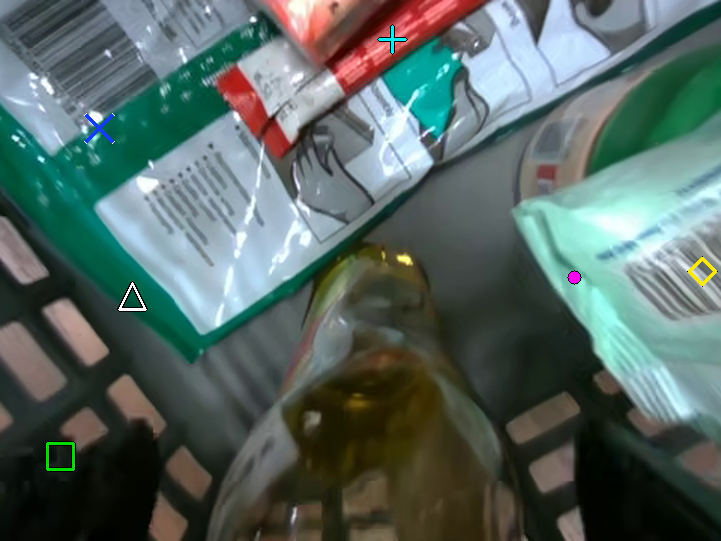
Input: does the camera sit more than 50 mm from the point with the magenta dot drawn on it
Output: Yes
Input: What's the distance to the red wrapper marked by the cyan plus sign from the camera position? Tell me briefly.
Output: Approximately 152 mm.
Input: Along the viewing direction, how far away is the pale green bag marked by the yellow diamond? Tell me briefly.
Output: Depth: 71 mm.
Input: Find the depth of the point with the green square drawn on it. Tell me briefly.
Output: 137 mm or so.
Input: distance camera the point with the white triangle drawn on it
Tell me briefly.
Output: Approximately 175 mm.
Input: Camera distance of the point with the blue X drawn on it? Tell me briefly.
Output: Roughly 163 mm.
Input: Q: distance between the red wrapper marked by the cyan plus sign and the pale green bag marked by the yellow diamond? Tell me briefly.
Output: Around 116 mm, point to point.
